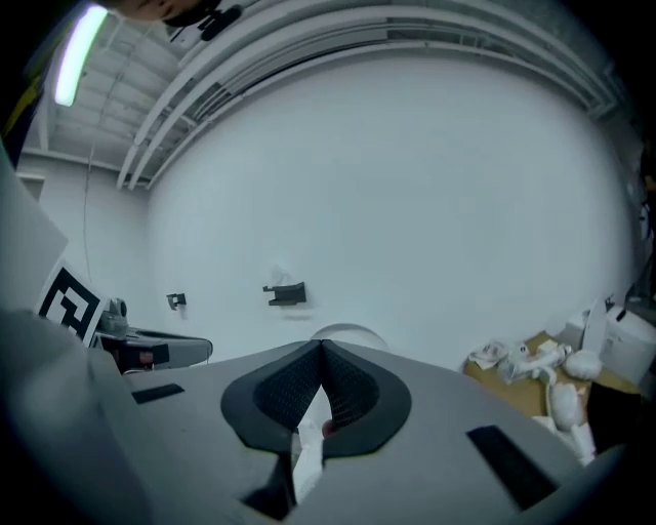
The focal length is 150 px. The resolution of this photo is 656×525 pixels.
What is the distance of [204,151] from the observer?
0.868 meters

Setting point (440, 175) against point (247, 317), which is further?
point (247, 317)

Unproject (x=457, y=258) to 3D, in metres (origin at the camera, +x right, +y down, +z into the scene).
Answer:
(0.513, -0.019, 0.500)

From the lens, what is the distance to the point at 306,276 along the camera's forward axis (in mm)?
675

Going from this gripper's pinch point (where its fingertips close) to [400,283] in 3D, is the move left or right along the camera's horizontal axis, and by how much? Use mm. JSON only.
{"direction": "right", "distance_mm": 295}

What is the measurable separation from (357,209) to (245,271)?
2.083ft

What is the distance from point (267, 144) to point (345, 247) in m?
0.737

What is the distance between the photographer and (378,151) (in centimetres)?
56.3

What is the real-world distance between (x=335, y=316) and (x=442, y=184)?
28.03 inches

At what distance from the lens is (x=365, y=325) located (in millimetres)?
612

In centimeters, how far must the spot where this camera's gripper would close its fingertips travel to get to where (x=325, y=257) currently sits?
54.8

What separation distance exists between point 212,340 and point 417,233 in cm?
138.6

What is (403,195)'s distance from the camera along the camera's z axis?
0.550m

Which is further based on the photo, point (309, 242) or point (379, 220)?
point (309, 242)

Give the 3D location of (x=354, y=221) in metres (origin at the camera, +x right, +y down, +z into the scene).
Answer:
(0.112, -0.169, 0.609)

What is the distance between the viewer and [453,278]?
19.99 inches

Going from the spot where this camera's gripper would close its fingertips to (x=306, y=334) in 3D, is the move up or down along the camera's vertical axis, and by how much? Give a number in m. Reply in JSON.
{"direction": "down", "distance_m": 0.281}

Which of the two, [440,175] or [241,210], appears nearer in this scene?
[440,175]

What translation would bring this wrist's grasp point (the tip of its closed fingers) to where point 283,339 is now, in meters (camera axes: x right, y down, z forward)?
(-0.210, 0.332, 0.618)

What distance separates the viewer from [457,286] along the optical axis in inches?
19.79

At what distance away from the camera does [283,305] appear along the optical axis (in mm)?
667

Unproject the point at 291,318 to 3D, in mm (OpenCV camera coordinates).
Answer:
(-165, 260, 707)

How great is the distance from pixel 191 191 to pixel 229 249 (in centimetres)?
69.9

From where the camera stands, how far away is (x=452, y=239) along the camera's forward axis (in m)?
0.503

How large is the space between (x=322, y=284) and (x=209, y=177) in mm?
1064
